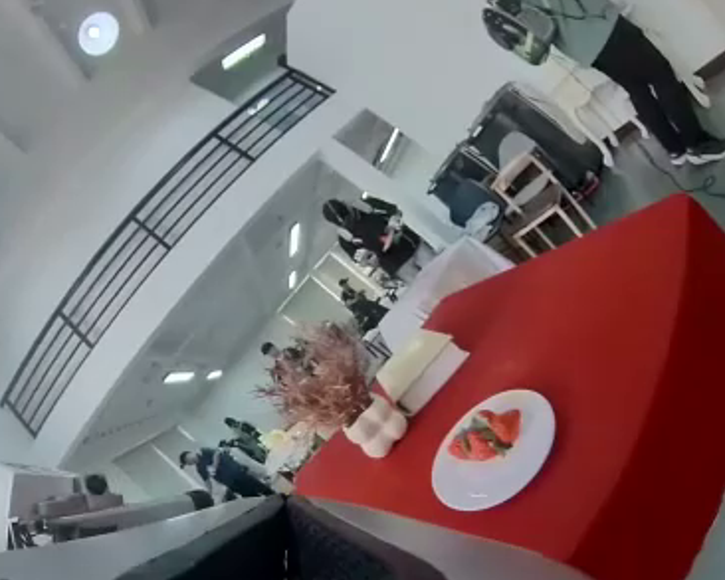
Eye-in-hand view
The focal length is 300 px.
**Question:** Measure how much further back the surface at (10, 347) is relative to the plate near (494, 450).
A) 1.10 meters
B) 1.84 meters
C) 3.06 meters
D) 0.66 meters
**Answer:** B)

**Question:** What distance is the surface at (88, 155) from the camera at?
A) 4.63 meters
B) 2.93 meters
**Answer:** B)

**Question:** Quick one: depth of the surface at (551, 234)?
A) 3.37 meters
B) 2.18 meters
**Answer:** B)

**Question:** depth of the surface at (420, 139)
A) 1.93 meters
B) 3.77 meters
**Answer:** B)

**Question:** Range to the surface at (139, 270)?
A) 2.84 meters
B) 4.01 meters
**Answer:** A)

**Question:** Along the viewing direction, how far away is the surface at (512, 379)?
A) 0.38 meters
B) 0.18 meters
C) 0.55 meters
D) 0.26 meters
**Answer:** A)

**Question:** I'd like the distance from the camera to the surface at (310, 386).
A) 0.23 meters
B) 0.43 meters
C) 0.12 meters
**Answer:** B)

